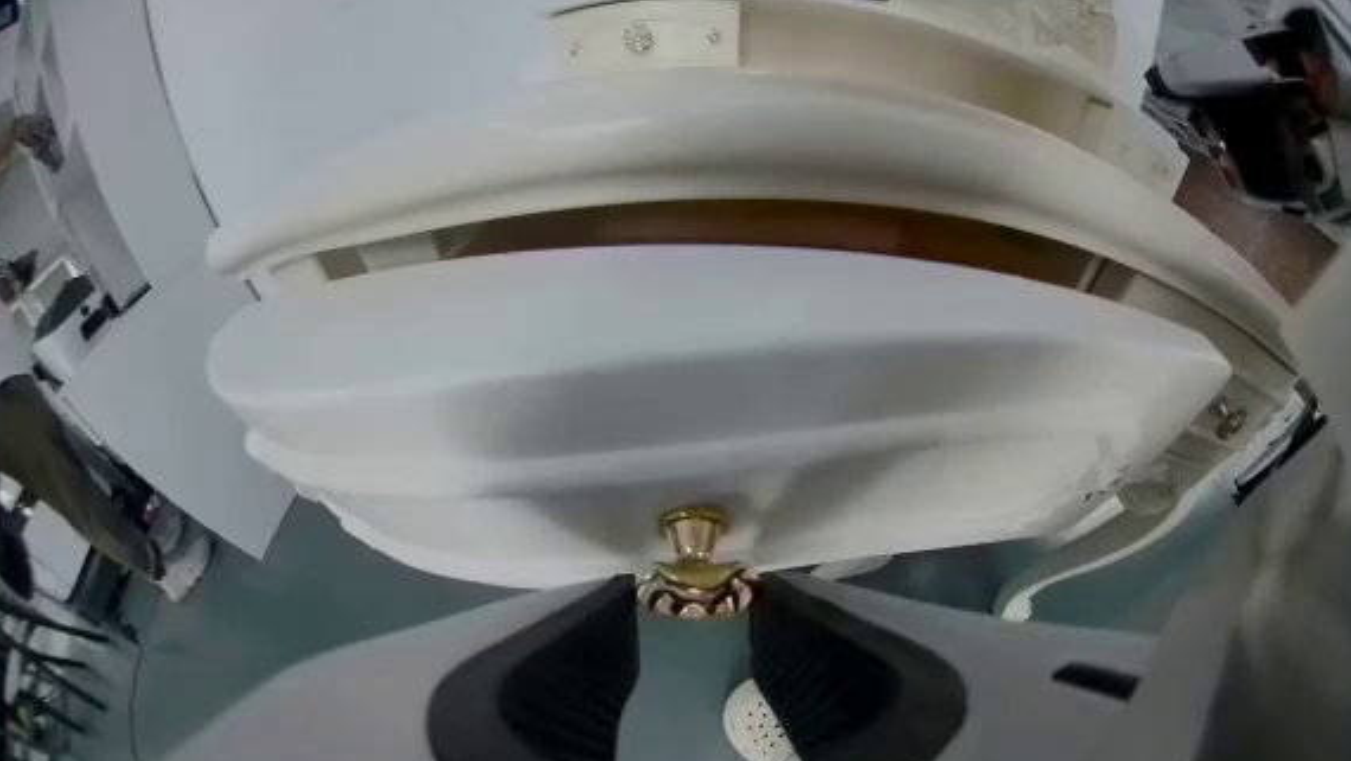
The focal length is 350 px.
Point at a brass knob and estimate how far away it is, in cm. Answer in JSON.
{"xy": [688, 586], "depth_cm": 8.8}
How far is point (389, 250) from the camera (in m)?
0.144
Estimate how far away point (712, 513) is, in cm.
9.4
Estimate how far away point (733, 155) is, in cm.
7.4
